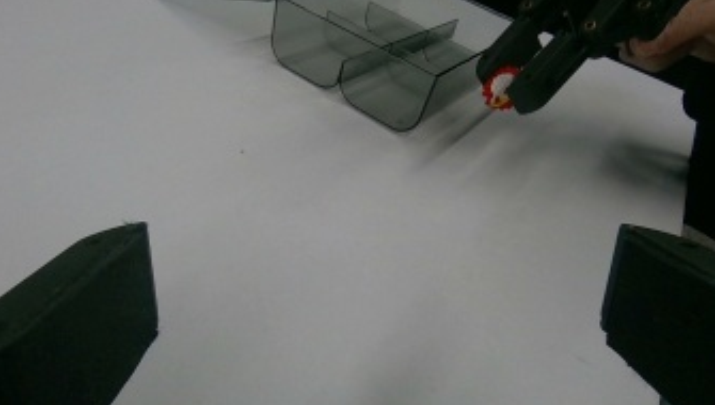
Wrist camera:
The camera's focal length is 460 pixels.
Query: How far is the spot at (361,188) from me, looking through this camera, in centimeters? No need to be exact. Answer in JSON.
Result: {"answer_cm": 24}
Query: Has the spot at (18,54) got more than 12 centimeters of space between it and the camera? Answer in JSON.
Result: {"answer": true}
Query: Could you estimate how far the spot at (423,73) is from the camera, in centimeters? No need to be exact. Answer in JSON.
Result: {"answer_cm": 27}
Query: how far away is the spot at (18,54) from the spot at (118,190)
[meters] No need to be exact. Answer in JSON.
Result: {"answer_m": 0.13}
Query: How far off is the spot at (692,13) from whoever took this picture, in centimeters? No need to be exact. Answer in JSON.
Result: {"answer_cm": 26}
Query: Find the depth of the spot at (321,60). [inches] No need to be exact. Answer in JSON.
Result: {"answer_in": 12}
